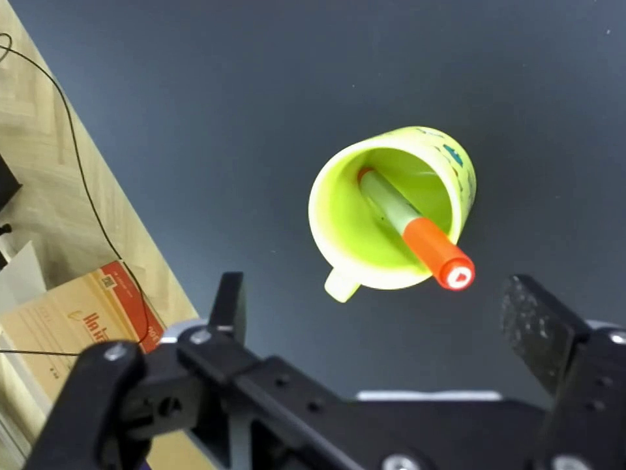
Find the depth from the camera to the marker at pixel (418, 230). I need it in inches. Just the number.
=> 10.1
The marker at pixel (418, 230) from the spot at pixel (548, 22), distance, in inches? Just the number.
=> 6.1
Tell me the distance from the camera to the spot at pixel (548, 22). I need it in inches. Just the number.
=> 11.6
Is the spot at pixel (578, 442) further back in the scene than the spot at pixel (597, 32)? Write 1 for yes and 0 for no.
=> 0
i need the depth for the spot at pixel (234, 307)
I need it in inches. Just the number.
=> 5.1
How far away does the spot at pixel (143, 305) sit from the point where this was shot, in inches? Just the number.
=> 58.3
